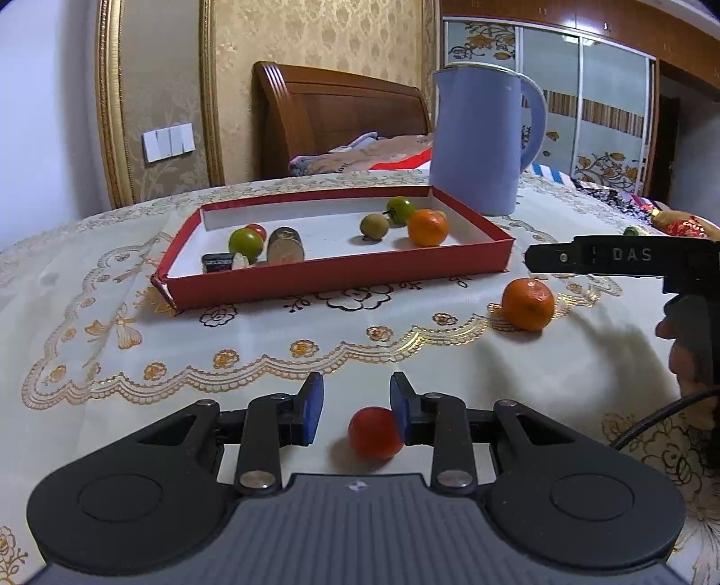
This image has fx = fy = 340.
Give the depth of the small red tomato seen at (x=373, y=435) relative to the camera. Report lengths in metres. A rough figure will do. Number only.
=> 0.14
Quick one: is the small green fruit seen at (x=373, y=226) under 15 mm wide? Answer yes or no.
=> no
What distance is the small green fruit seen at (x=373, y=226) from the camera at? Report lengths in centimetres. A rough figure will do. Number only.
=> 36
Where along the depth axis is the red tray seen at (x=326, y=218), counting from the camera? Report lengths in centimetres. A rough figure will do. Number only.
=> 43
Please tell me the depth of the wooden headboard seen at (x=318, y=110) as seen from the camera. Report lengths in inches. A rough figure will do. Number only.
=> 51
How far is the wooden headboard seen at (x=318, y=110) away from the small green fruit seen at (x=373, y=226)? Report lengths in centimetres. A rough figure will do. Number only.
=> 122
